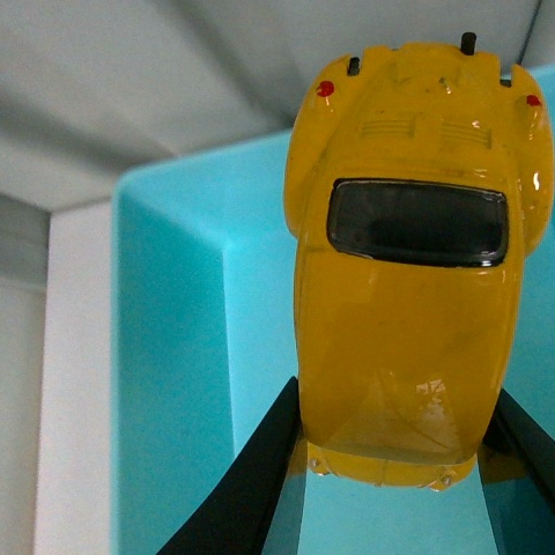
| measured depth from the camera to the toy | 6.8 centimetres |
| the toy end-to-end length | 7.8 centimetres |
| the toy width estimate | 3.4 centimetres |
